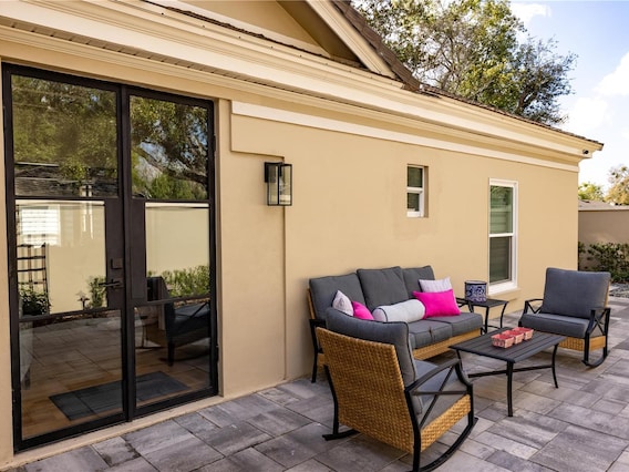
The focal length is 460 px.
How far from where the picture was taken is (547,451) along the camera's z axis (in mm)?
3397

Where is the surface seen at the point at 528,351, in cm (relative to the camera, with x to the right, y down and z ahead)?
(207, 112, 437)

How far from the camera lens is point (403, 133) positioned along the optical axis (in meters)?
6.35

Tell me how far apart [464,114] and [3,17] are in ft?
19.0

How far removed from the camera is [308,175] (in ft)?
17.1

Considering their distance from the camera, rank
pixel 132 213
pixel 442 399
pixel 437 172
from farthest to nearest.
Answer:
pixel 437 172, pixel 132 213, pixel 442 399

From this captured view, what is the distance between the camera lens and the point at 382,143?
20.0 feet

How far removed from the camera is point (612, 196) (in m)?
28.2

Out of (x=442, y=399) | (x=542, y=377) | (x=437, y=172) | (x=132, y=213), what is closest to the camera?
(x=442, y=399)

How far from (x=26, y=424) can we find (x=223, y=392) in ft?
5.35

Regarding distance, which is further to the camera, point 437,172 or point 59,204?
point 437,172

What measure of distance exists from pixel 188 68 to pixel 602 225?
13.1 meters

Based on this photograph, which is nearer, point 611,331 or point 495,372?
point 495,372

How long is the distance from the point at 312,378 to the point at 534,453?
2.34 meters

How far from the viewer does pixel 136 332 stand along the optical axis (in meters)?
4.07

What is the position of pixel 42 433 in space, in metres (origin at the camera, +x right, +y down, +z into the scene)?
(-2.09, 1.52, 3.60)

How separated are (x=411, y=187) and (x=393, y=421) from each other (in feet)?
13.5

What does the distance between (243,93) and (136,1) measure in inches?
50.8

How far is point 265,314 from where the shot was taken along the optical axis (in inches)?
191

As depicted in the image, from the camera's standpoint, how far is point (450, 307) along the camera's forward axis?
5.83 m

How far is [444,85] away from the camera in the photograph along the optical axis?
18.5 m

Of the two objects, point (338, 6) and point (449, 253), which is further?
point (449, 253)

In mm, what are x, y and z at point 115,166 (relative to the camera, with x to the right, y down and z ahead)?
(-1681, -586, 3940)
